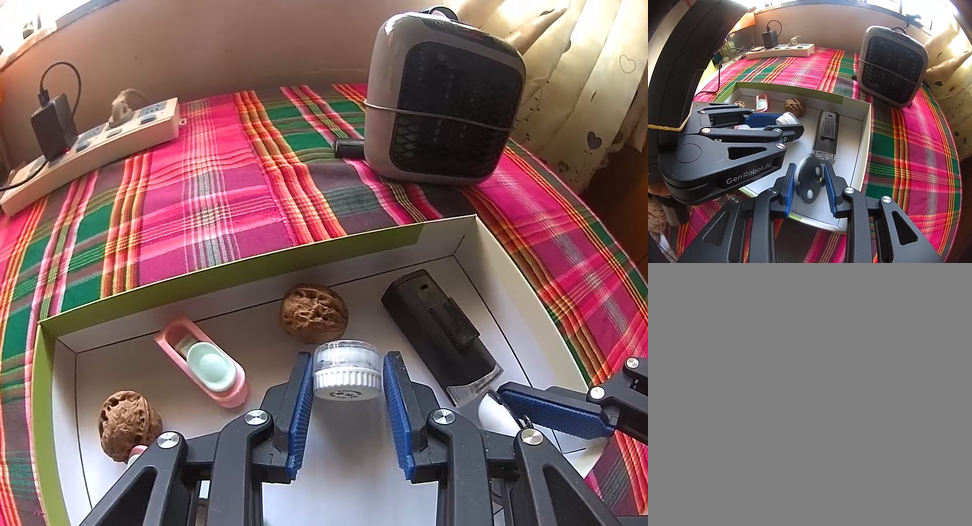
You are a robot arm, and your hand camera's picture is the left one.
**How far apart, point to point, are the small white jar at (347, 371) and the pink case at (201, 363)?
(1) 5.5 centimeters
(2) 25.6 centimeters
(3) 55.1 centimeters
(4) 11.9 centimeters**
1

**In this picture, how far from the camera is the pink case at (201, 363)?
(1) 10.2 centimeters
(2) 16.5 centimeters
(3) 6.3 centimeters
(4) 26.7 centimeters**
1

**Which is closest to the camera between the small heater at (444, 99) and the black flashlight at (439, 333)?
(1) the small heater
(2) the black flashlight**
2

